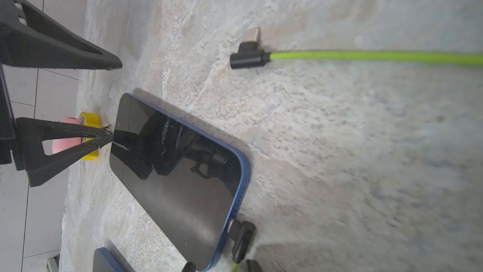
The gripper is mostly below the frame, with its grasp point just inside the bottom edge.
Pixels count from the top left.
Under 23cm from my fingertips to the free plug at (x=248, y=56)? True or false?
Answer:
true
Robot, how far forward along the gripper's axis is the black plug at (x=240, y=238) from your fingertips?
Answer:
around 0.008m
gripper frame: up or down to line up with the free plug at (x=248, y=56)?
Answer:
up
